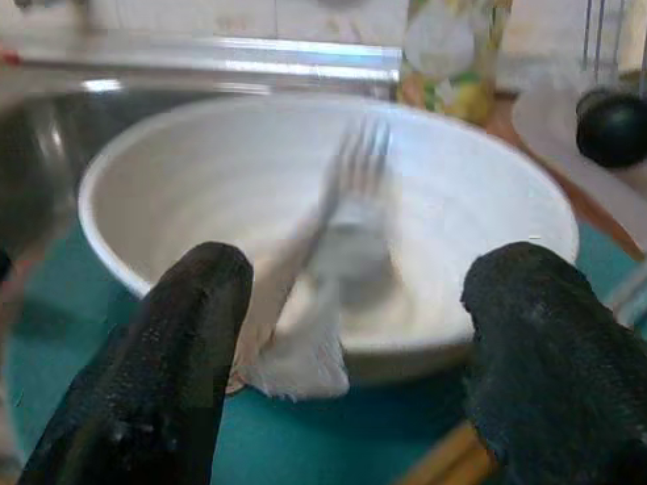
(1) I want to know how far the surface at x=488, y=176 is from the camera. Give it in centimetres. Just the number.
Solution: 21.4
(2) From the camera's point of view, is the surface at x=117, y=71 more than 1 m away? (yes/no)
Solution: No
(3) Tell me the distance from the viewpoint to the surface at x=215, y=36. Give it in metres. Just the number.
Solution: 0.578
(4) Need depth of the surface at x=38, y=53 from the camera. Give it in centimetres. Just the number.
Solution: 59.2
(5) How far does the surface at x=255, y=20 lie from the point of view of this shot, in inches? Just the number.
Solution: 22.1
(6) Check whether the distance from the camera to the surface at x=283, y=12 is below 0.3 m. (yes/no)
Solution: No
